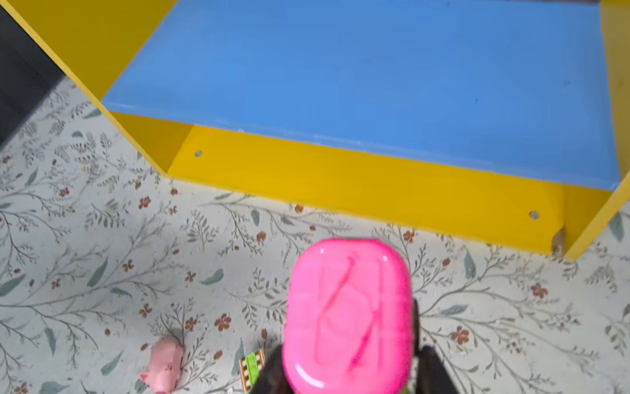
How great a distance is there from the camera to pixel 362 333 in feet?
0.233

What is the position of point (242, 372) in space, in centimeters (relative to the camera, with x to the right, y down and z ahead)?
(-6.4, 14.7, 38.9)

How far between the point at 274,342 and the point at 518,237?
272 millimetres

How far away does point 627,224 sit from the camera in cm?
38.4

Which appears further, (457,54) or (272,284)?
(272,284)

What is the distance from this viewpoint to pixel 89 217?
54.8 centimetres

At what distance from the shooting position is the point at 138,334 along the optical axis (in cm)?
45.9

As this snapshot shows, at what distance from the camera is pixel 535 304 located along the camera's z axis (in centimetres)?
37.6

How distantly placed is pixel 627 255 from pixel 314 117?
0.343m

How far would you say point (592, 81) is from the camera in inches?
12.12

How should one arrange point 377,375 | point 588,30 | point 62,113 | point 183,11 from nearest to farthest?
1. point 377,375
2. point 588,30
3. point 183,11
4. point 62,113

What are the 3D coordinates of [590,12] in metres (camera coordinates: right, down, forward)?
(0.274, -0.171, 0.342)

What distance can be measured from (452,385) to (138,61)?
467 millimetres

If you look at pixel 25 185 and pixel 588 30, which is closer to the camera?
pixel 588 30

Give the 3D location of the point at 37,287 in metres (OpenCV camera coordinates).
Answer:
(-0.324, 0.096, 0.514)

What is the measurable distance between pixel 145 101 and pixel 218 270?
0.190m

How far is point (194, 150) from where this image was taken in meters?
0.549

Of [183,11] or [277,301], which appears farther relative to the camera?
[183,11]

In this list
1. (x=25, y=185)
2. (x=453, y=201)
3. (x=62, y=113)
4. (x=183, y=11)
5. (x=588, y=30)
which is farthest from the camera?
(x=62, y=113)

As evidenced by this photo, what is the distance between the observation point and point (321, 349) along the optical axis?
0.236 ft

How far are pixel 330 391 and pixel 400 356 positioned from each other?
0.013m

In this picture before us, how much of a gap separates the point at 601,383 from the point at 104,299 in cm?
51.1

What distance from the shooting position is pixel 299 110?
36.5 centimetres
